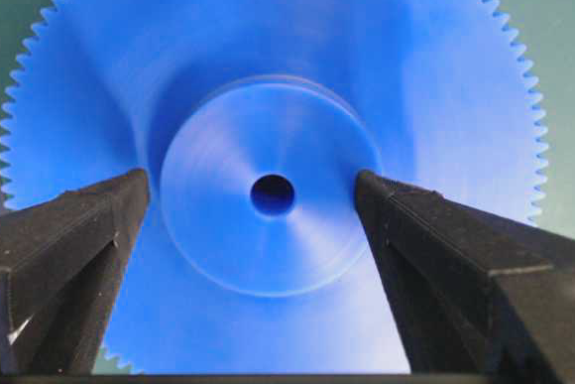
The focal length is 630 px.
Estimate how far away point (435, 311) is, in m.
0.132
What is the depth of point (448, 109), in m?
0.169
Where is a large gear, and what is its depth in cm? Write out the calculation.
Location: (266, 35)
Edges: (6, 149), (544, 149)
Apparent size = 544 - 6 = 538 px
Physical size: about 14.6 cm
Depth = focal length * physical size / apparent size = 630 * 14.6 / 538 = 17.1 cm
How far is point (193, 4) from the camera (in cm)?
15.9
